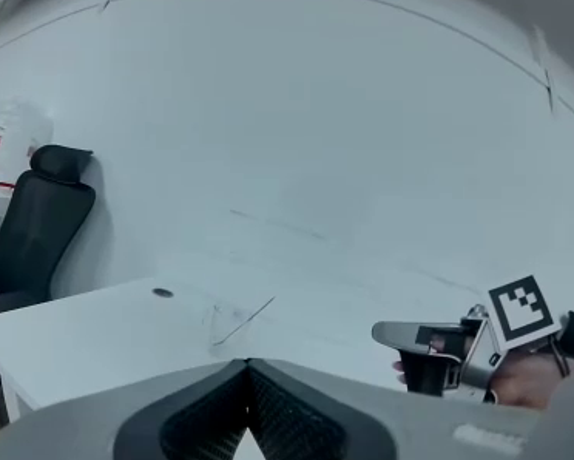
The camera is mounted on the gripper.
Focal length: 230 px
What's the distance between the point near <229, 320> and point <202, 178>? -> 0.529 m
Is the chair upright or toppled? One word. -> Upright
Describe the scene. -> A white table stands against a pale wall, with a black office chair to the left. On the right, a hand holds a gripper device with a black-and-white square marker. A faint, see-through item and a thin dark line are visible on the table.
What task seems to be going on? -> Tabletop manipulation with hand-held grippers
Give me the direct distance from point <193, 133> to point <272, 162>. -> 0.320 m
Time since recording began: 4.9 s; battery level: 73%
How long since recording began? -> It has been 4.9 s since recording began.
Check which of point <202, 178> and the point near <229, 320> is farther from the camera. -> point <202, 178>
